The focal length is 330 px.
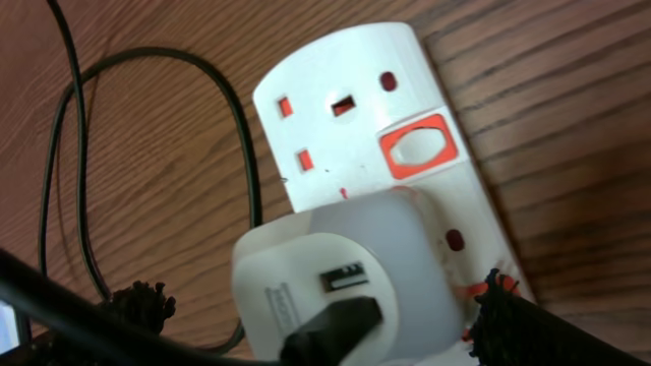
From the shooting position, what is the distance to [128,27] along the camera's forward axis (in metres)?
0.209

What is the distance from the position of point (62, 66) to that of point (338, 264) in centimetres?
28.6

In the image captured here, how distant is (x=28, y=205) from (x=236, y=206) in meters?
0.253

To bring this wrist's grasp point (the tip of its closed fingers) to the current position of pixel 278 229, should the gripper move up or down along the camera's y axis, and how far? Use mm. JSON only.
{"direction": "up", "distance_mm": 21}

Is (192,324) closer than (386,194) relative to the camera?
No

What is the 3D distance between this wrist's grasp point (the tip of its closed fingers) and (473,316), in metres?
0.047

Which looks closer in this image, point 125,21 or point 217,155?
point 217,155

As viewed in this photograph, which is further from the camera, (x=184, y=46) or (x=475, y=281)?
(x=184, y=46)

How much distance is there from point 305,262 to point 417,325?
3.1cm

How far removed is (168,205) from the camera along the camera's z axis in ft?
0.673

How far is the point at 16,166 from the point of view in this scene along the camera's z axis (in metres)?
0.304

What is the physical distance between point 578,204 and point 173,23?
21.3 centimetres

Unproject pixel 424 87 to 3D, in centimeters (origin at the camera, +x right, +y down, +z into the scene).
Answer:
(3.3, -3.0, 10.6)

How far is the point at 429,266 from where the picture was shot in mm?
77

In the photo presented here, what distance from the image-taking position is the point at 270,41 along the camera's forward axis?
15.9 cm

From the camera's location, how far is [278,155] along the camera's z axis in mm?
130

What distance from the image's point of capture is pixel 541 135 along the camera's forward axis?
0.110 meters

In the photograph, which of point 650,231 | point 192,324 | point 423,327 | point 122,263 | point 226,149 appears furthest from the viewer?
point 122,263

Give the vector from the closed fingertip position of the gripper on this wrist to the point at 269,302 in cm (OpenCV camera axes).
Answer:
(-1.5, 0.0, 0.0)

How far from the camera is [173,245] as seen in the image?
206 millimetres

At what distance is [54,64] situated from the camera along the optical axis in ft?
0.844

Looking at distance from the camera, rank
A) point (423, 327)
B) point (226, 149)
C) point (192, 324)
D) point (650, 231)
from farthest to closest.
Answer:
point (192, 324), point (226, 149), point (650, 231), point (423, 327)

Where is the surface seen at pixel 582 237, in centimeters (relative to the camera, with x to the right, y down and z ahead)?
(8.5, 1.8, 10.7)

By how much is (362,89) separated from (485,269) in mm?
70

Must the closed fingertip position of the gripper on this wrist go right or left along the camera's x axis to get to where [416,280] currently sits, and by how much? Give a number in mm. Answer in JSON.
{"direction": "right", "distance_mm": 22}

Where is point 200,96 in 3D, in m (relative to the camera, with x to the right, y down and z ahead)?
(-0.068, -0.048, 0.184)

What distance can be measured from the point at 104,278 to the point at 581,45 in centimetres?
30.9
